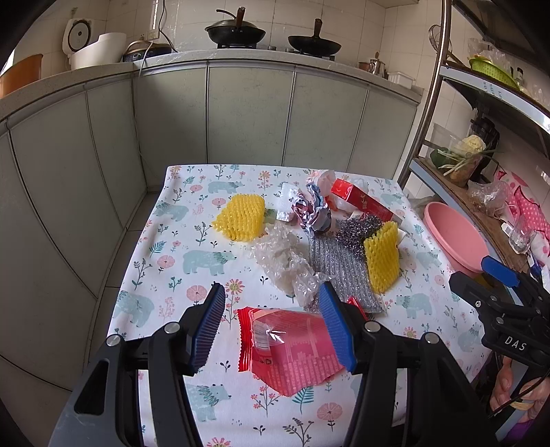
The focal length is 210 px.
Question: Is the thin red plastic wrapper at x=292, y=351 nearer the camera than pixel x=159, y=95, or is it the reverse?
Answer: The thin red plastic wrapper at x=292, y=351

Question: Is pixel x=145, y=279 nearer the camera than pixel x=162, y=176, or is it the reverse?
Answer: Pixel x=145, y=279

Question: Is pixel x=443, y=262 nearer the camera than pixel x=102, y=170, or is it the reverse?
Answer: Pixel x=443, y=262

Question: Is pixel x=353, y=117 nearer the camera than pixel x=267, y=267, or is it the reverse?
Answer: Pixel x=267, y=267

